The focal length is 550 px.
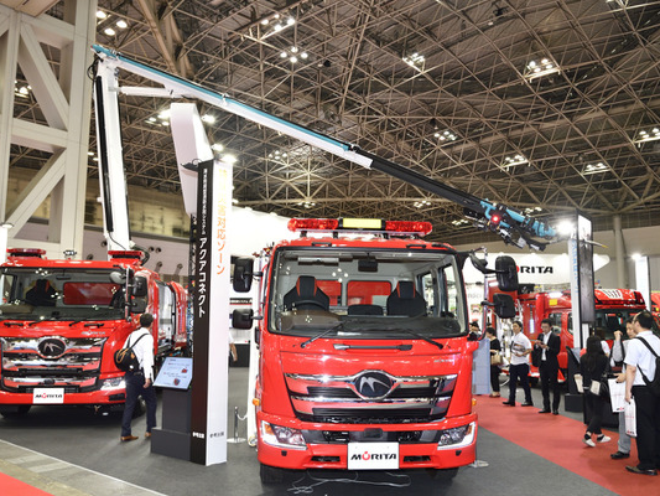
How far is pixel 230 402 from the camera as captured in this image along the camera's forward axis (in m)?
9.81

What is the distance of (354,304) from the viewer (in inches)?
218

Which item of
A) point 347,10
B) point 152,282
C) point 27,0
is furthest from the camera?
point 347,10

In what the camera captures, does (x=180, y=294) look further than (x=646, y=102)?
No

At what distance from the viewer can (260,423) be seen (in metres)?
4.38

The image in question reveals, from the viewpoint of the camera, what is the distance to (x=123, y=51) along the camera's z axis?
20.0 meters

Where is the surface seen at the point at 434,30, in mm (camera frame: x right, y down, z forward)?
(3537, -7391, 18520)

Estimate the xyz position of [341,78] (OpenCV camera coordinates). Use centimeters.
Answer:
(43, -661, 2133)

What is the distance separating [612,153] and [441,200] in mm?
9286

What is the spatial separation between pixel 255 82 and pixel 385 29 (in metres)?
5.80

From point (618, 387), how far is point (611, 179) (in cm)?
2730

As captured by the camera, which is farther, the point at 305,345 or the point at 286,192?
the point at 286,192

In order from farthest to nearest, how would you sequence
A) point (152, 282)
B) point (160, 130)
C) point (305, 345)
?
1. point (160, 130)
2. point (152, 282)
3. point (305, 345)

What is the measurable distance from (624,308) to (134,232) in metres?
27.2

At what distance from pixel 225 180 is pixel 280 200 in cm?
2709

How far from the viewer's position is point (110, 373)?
725 cm

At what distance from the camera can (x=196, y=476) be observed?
5186 millimetres

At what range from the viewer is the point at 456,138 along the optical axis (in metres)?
26.0

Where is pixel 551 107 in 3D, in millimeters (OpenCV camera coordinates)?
(8928, -5662, 21899)

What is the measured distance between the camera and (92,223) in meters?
31.4

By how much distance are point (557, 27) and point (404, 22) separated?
5.01m

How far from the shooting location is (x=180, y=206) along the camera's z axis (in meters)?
36.6

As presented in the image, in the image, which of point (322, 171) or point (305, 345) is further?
point (322, 171)
